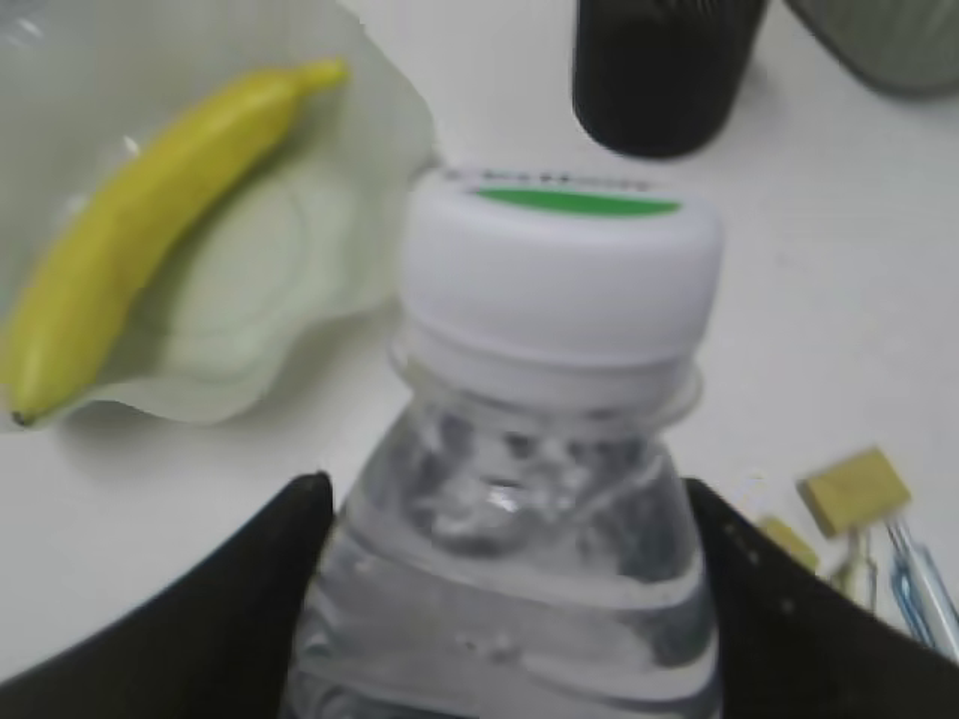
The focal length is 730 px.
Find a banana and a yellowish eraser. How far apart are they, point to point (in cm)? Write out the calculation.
Banana: pixel (68, 318), depth ~ 26.5 cm
Yellowish eraser: pixel (857, 493), depth ~ 26.5 cm
Offset in the image plane ~ 28.8 cm
Depth offset = 26.5 - 26.5 = 0.0 cm
Distance = sqrt(offset in the image plane**2 + depth offset**2) = sqrt(28.8**2 + 0.0**2) = 28.8 cm
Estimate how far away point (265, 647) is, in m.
0.089
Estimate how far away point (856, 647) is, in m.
0.072
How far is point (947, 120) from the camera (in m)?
0.350
